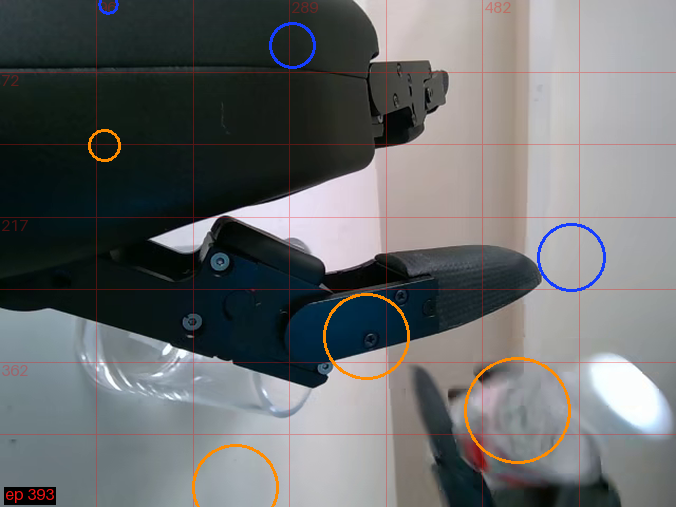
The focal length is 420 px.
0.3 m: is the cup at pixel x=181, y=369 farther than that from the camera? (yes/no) No.
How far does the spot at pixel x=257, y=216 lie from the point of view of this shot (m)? 0.323 m.
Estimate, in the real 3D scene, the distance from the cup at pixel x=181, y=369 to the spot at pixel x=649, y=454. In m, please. 1.020 m.
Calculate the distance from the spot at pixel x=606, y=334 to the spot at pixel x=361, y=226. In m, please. 0.557 m.
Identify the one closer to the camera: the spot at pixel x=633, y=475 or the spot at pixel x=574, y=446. The spot at pixel x=574, y=446.
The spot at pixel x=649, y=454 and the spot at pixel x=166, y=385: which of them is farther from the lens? The spot at pixel x=649, y=454.
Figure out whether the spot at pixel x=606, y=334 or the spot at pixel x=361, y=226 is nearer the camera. The spot at pixel x=361, y=226.
